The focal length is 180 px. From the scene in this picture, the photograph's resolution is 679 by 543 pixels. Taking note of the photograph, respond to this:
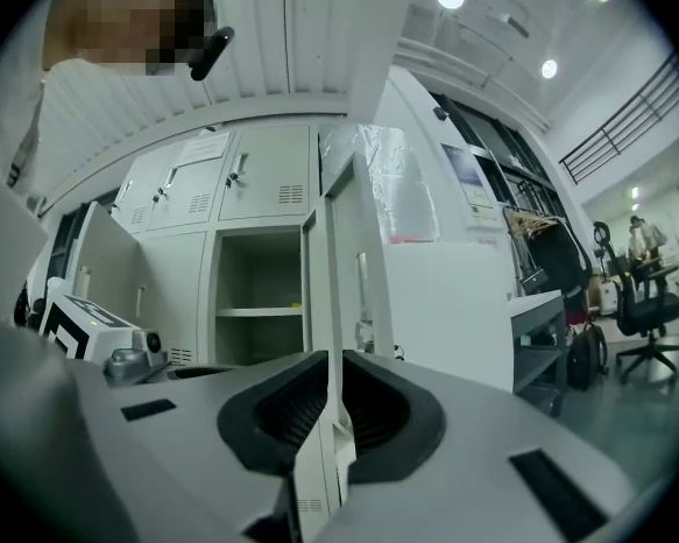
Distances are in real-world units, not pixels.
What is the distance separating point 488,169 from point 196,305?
305.9 centimetres

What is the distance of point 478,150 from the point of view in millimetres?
1674

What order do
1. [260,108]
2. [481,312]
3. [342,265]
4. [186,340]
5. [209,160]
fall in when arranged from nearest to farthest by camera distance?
1. [342,265]
2. [186,340]
3. [481,312]
4. [209,160]
5. [260,108]

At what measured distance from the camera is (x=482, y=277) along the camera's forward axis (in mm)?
422

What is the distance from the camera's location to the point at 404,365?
8.6 centimetres

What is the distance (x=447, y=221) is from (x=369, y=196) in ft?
3.576

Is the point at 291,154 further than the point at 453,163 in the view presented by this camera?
No

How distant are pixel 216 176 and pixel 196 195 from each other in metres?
0.088

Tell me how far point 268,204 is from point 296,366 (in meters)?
0.468

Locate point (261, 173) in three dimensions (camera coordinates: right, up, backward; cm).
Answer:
(-24.2, 30.4, -47.3)

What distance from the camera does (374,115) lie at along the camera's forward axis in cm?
115.7

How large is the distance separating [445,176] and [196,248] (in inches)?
61.75

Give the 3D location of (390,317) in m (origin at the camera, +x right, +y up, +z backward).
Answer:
(0.055, -0.050, -0.184)

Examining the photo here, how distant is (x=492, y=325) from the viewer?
0.392 meters

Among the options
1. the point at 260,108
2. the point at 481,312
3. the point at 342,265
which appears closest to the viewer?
the point at 342,265

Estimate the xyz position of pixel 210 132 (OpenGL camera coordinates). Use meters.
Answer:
(-0.570, 0.611, -0.538)

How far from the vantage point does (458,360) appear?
0.368 meters

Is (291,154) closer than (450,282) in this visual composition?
No

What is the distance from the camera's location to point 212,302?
388 mm

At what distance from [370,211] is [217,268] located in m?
0.423

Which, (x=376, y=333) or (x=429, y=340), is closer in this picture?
(x=376, y=333)

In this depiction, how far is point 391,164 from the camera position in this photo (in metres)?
0.634

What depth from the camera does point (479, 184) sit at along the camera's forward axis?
116.4cm
